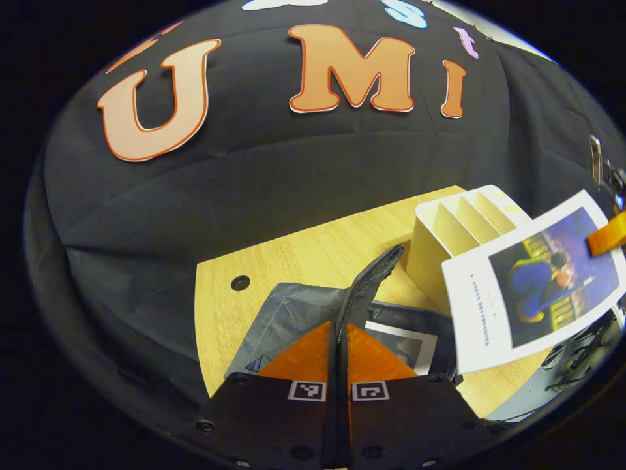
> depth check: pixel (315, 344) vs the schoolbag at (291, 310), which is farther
The schoolbag at (291, 310) is farther.
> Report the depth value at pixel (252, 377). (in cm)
6.6 cm, roughly.
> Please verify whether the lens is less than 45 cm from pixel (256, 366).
yes
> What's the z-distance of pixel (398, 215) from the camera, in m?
Around 0.698 m.
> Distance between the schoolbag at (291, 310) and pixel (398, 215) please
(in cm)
52.9 cm
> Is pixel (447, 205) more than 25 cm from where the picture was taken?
yes
